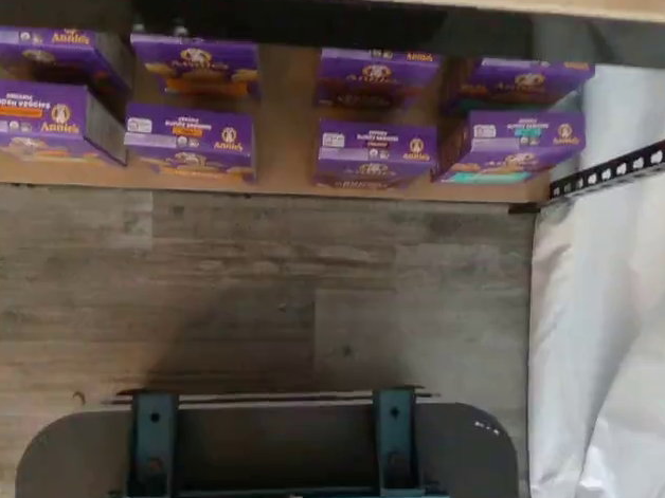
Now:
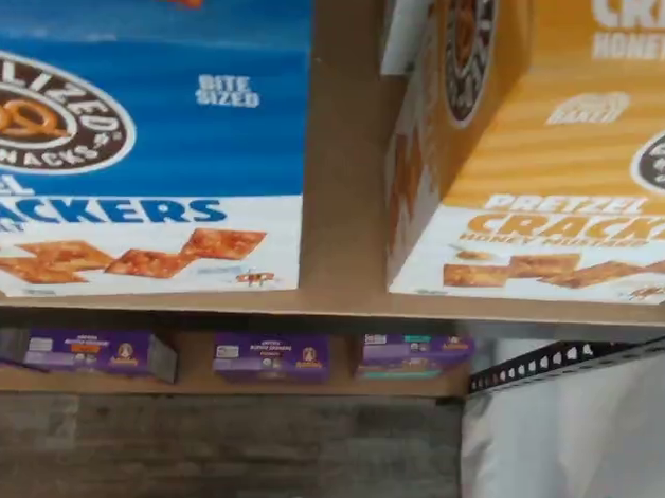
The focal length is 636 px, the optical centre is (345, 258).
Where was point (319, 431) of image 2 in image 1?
[392, 236]
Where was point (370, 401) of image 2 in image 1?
[443, 208]
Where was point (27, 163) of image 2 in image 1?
out of view
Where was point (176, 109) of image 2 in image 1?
out of view
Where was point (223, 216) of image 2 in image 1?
out of view
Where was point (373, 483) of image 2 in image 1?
[444, 285]
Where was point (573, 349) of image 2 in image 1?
out of view
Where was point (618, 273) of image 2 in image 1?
out of view
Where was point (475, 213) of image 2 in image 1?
out of view
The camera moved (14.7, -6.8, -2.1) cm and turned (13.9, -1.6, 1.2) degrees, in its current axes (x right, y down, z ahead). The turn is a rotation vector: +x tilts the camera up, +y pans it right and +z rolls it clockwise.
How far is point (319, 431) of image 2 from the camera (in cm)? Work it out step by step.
Match in image 1: (392, 236)
Lens distortion: small
With the camera's turn undone = (392, 236) rotated by (-13.9, 1.6, -1.2) degrees = (412, 391)
Parallax in x = 412 − 319 = 93 px
Pixels from centre = 412 − 345 = 67 px
Depth = (focal length × move right − pixels from centre × move ahead) / parallax = (636 × 14.7 − 67 × (-2.1)) / 93 = (9349.2 − (-140.7)) / 93 = 9489.9 / 93 = 102.0 cm
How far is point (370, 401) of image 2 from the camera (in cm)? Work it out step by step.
Match in image 1: (443, 208)
Lens distortion: small
With the camera's turn undone = (443, 208) rotated by (-13.9, 1.6, -1.2) degrees = (463, 361)
Parallax in x = 463 − 370 = 93 px
Pixels from centre = 463 − 345 = 118 px
Depth = (focal length × move right − pixels from centre × move ahead) / parallax = (636 × 14.7 − 118 × (-2.1)) / 93 = (9349.2 − (-247.8)) / 93 = 9597 / 93 = 103.2 cm
